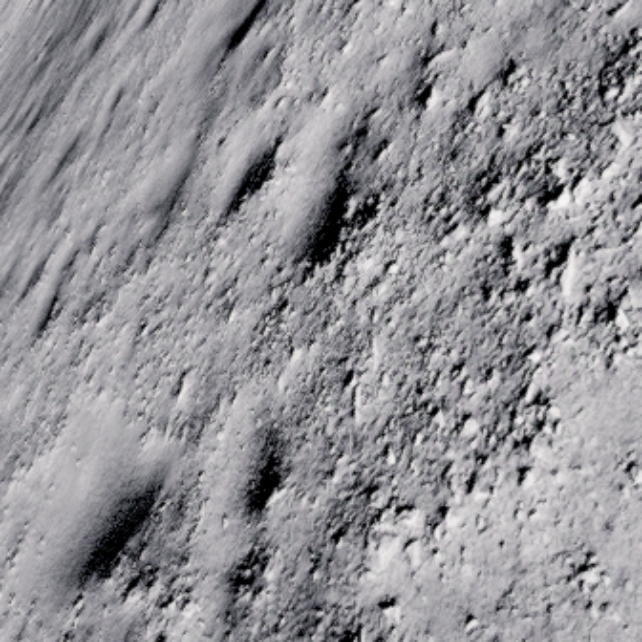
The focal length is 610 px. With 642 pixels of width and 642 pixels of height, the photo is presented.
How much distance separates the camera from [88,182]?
6.94m

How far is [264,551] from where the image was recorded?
3062 mm

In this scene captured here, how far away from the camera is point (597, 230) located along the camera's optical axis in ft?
7.38

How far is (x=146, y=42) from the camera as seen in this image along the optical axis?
23.8ft

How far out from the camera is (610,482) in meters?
2.02

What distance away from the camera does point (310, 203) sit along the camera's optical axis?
142 inches

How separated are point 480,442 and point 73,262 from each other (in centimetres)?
518

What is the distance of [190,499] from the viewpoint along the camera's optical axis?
361 cm

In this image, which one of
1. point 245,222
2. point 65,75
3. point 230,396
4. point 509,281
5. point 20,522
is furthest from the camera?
point 65,75

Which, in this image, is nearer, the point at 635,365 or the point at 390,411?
the point at 635,365

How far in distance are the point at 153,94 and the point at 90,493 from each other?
407 cm

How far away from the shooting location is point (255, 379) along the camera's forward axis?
351 centimetres

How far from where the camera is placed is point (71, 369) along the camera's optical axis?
17.8 ft

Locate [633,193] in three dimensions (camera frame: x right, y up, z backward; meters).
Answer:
(1.14, 0.47, -2.18)

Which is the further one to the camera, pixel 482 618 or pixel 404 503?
pixel 404 503

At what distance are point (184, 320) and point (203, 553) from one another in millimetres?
1520

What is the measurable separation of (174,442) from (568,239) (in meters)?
2.63

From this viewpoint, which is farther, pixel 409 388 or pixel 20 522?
pixel 20 522

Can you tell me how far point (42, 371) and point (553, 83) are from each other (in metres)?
5.16

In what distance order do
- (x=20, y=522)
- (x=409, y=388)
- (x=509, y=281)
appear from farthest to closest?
(x=20, y=522) > (x=409, y=388) > (x=509, y=281)

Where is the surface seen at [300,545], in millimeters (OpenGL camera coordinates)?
(-88, -956, -2907)

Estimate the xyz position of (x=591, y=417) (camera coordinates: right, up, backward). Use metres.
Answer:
(0.90, -0.30, -2.11)

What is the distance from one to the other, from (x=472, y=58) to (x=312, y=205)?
4.04 feet
